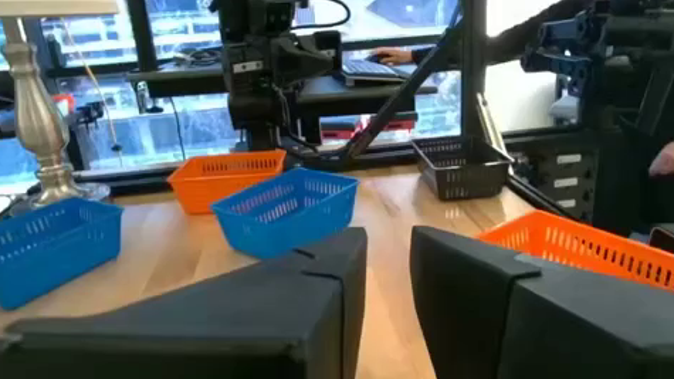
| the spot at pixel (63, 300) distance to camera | 472 mm |
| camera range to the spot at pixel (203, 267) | 523 mm |
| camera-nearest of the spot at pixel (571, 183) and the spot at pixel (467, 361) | The spot at pixel (467, 361) |
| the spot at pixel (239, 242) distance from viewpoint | 544 mm |
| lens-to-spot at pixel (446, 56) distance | 814 mm |
